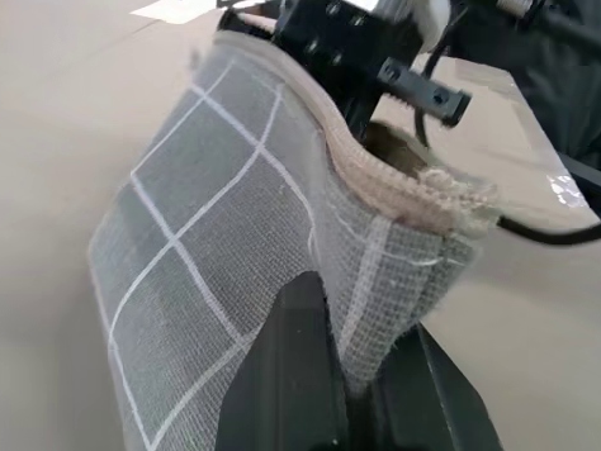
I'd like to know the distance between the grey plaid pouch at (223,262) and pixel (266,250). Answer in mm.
~15 mm
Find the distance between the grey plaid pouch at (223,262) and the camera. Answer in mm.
~126 mm
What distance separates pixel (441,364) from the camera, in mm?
~63 mm
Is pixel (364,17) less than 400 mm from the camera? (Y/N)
Y
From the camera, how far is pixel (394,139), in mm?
~165 mm
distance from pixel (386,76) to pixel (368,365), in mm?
~127 mm
